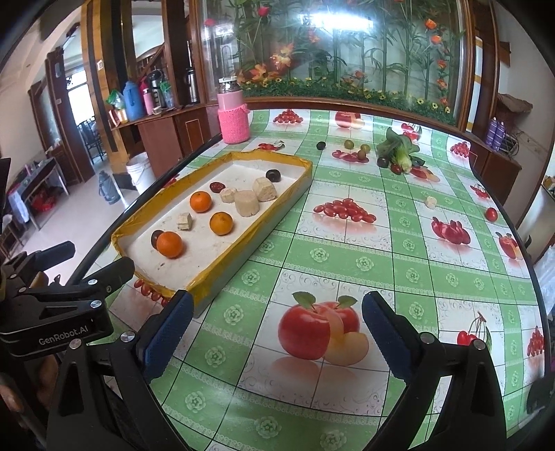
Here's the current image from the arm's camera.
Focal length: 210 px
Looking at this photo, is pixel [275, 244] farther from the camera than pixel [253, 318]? yes
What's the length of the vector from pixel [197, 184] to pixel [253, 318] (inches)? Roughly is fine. about 11 inches
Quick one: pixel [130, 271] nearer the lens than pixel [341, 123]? yes
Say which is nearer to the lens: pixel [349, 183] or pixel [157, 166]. pixel [349, 183]
